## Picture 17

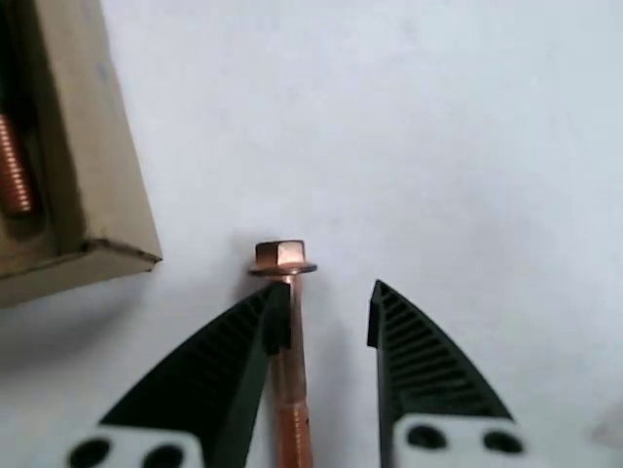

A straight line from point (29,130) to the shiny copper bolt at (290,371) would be 12.1 centimetres long.
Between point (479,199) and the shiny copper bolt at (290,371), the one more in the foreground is the shiny copper bolt at (290,371).
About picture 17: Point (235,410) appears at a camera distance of 9.0 centimetres.
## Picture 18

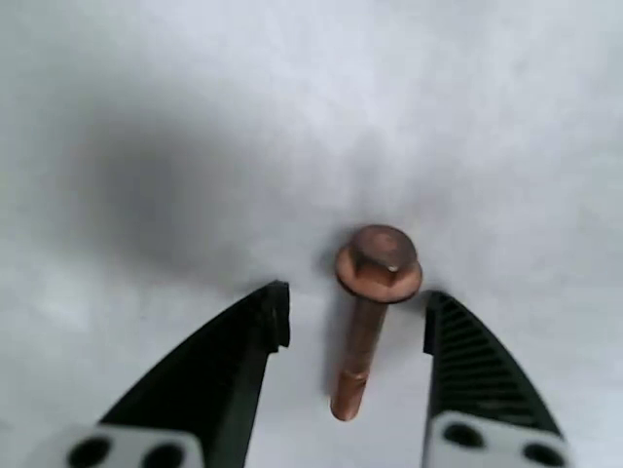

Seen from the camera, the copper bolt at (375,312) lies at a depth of 12.9 centimetres.
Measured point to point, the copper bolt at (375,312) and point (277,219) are 4.0 centimetres apart.
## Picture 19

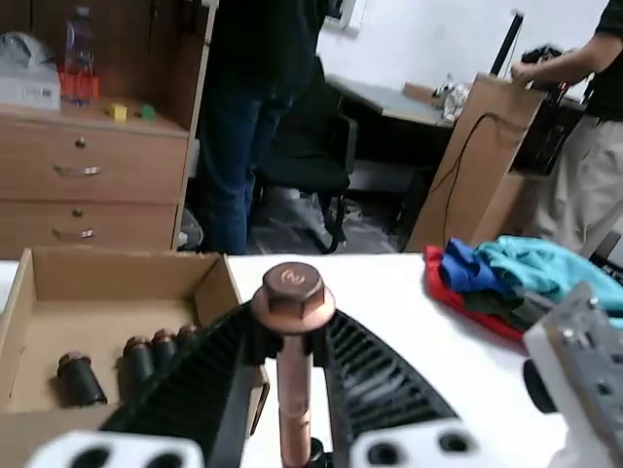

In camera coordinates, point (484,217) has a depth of 184.3 centimetres.
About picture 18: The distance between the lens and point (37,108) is 10.6 centimetres.
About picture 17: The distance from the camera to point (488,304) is 16.8 centimetres.
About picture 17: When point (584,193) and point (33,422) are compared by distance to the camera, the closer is point (33,422).
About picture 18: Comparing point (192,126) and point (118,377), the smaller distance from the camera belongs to point (192,126).
